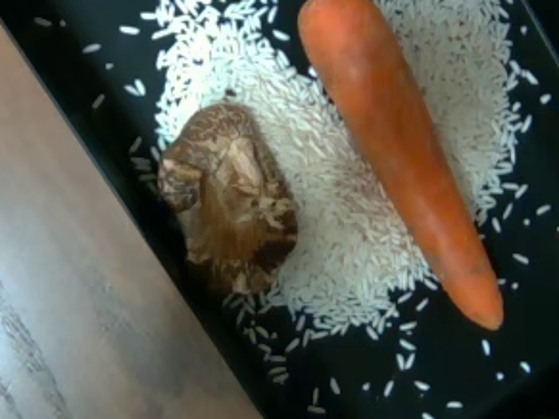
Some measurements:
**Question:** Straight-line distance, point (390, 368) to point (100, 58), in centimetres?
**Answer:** Estimated: 16 centimetres.

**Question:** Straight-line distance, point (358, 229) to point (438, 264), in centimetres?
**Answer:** Estimated: 3 centimetres.

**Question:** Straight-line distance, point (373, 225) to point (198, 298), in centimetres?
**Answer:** Estimated: 7 centimetres.

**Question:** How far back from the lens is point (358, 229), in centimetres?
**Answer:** About 24 centimetres from the camera.

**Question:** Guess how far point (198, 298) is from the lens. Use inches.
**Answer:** I'd estimate 9 inches.

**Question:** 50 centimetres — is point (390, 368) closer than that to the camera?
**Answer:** yes

